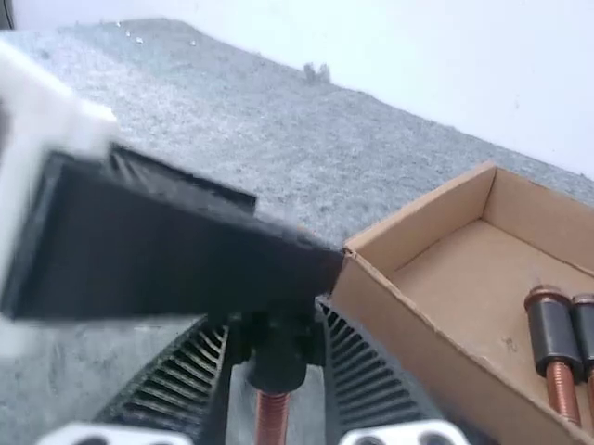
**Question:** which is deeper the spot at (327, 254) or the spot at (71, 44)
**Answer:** the spot at (71, 44)

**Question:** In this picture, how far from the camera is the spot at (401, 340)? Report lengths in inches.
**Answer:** about 6.3 in

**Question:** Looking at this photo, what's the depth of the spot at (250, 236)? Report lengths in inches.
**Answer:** about 3.6 in

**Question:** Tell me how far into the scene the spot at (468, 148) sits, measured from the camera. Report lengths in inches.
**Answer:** about 15.7 in

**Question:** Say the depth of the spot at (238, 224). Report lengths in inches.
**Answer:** about 3.5 in

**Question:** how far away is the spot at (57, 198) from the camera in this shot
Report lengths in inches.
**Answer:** about 2.4 in

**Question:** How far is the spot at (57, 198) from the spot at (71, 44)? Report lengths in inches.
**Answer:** about 21.3 in

